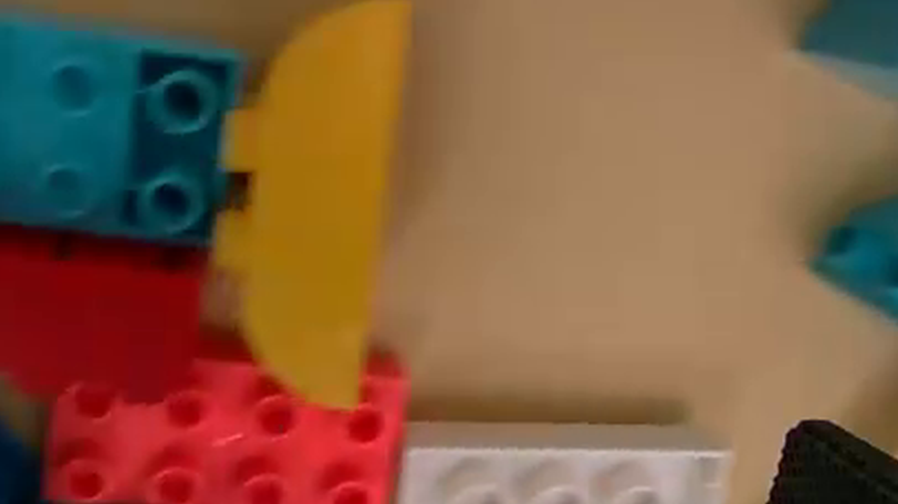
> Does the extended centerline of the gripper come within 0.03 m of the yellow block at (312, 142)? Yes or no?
yes
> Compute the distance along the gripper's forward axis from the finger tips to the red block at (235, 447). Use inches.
I'd say 2.0 in.
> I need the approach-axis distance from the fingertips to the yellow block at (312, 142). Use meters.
0.048 m or so.
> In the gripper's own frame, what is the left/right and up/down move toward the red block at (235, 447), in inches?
You'd move 0.9 in left and 1.8 in down.
